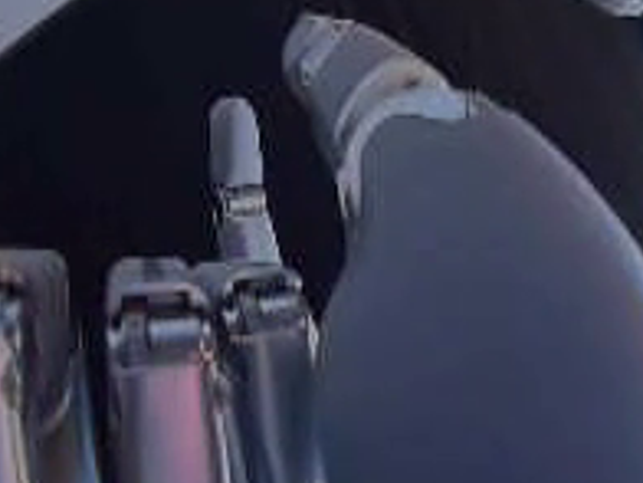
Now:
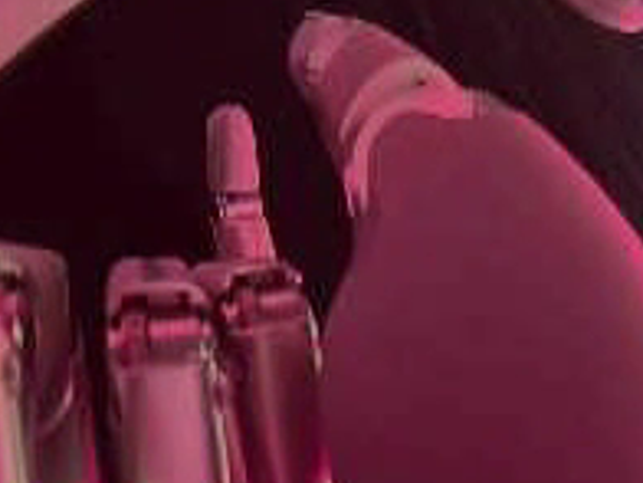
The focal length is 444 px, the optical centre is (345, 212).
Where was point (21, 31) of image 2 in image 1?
out of view
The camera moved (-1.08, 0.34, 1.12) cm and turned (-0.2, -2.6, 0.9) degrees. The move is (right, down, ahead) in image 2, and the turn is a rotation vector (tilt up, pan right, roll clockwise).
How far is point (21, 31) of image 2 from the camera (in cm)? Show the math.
In image 1: out of view, so can't triangulate
Depth ≈ 21.5 cm
